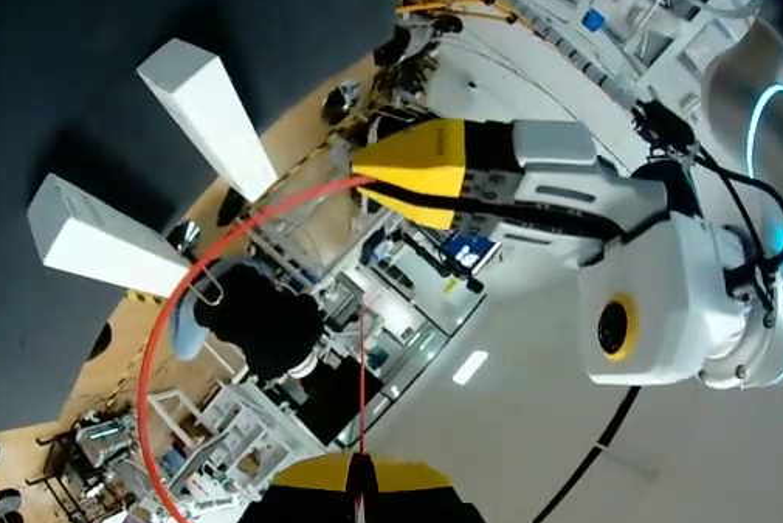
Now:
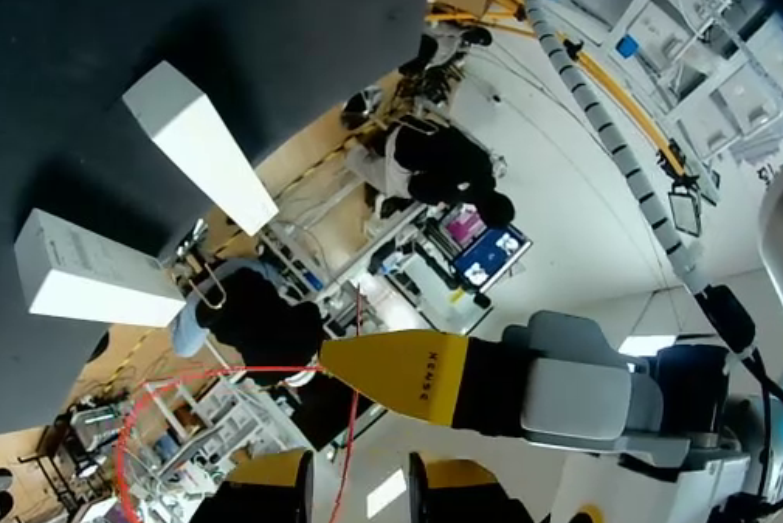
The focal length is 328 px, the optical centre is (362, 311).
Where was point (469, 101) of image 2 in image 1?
[445, 89]
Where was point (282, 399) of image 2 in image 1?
[285, 404]
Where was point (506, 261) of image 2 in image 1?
[494, 243]
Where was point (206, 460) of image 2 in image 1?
[214, 470]
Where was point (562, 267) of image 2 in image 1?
hidden
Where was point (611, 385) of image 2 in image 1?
[577, 132]
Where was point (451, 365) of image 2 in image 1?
[458, 135]
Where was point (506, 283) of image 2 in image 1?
[496, 268]
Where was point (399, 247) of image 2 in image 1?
[388, 235]
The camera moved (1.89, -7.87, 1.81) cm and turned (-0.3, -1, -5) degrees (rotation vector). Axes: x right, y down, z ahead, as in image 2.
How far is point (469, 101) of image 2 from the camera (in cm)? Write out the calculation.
Same point in image 1: (445, 89)
Lens distortion: too large to triangulate
Depth ≈ 243.2 cm
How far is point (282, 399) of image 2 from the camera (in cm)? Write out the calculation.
Same point in image 1: (285, 404)
Lens distortion: small
Corrected for the turn = (285, 404) rotated by (0.3, 1, 5) degrees = (283, 395)
Disparity in y = 395 − 399 = -4 px, too small to triangulate
Depth ≈ 609.0 cm
